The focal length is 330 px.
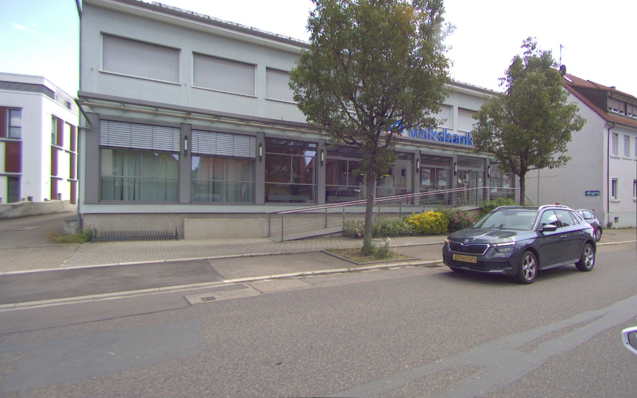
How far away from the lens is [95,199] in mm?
11175

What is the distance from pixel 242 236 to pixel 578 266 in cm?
1047

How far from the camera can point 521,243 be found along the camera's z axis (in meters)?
6.62

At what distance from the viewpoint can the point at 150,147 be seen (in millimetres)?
11879

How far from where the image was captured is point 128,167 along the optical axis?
39.3 feet

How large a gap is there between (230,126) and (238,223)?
148 inches

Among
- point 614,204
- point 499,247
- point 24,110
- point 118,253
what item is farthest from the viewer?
point 24,110

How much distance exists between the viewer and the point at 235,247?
9.93 meters

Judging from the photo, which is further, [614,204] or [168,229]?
[614,204]

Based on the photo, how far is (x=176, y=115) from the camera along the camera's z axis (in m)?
12.3

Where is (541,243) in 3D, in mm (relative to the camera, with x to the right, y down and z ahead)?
(4722, 864, 6987)

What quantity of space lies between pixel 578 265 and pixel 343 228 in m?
7.60

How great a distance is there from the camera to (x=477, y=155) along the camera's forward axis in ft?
66.9

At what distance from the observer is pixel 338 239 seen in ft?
40.0

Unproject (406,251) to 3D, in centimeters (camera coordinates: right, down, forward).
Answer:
(272, 153, 1041)

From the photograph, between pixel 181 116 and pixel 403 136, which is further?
pixel 403 136

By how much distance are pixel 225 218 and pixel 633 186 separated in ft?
96.7

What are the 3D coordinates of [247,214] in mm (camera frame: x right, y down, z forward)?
(-3080, 506, 13690)

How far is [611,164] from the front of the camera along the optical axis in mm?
22241

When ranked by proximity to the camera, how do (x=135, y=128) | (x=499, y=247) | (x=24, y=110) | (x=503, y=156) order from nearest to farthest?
(x=499, y=247) → (x=135, y=128) → (x=503, y=156) → (x=24, y=110)

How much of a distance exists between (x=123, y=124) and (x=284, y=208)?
6699 millimetres

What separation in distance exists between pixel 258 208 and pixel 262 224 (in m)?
0.78

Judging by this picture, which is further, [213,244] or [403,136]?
[403,136]
